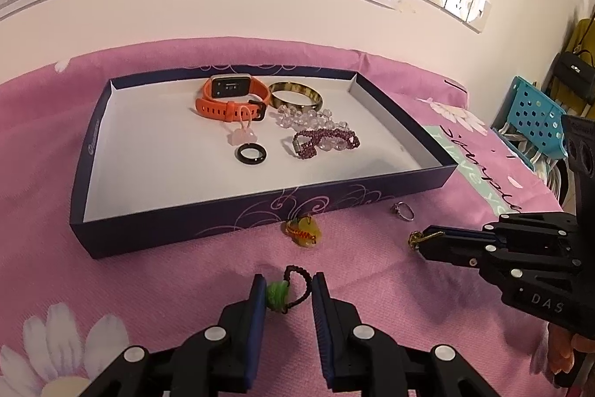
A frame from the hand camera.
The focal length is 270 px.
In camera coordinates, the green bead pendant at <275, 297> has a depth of 12 cm.
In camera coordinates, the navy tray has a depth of 14 cm.
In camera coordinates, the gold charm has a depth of 17 cm.
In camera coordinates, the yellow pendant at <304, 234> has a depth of 16 cm.
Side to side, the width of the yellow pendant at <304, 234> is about 2 cm.
